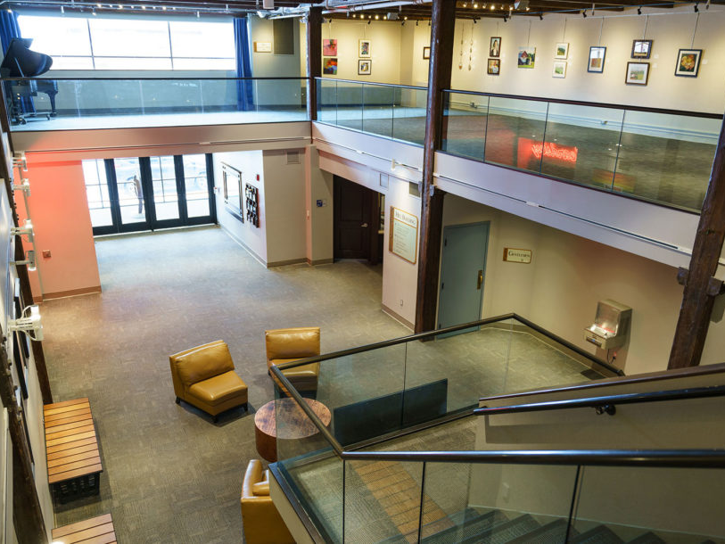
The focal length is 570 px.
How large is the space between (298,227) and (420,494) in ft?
33.9

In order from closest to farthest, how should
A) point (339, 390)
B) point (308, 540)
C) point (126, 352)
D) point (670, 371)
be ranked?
point (670, 371) → point (308, 540) → point (339, 390) → point (126, 352)

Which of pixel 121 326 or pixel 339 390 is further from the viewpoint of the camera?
pixel 121 326

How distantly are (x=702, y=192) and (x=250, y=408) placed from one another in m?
6.58

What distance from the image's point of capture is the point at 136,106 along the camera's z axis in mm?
11838

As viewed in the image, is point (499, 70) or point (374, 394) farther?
point (499, 70)

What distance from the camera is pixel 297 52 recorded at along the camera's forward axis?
1620cm

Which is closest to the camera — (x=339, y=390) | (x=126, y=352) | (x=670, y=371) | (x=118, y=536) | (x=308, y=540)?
(x=670, y=371)

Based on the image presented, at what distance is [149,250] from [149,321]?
4.40 m

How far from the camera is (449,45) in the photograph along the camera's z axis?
29.3ft

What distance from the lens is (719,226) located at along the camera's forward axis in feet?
18.1

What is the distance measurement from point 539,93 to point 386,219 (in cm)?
545

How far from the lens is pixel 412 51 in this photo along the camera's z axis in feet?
56.0

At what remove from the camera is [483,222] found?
10445 mm

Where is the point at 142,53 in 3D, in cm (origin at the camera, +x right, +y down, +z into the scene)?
(-574, -570, 1497)

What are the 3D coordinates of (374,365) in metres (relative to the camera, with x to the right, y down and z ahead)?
(0.18, 1.46, 9.00)

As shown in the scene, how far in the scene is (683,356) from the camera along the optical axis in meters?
6.01

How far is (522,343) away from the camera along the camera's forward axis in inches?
312

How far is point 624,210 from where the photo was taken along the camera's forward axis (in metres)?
6.56

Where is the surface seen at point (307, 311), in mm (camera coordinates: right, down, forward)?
(-1126, 810, 11704)

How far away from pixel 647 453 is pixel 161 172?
16.0 metres

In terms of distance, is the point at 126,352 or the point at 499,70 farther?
the point at 499,70

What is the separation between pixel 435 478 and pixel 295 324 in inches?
276
